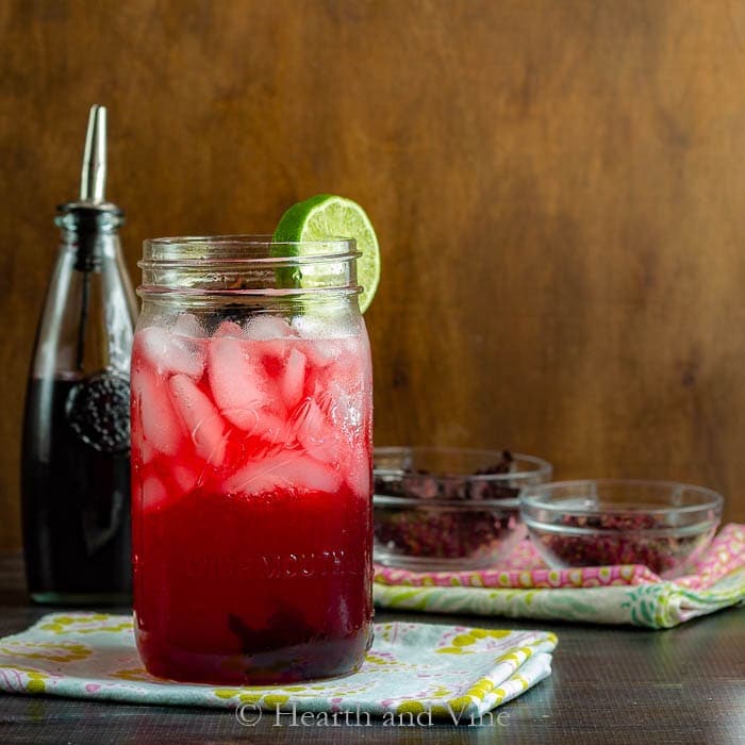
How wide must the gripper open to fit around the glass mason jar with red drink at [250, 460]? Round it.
0.09 meters.
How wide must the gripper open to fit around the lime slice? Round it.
0.04 meters.
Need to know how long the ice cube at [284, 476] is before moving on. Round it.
0.04 meters.
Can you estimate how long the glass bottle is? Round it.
0.24 meters.
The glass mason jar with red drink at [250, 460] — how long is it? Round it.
0.17 meters.
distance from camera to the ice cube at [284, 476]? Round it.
0.79 meters.
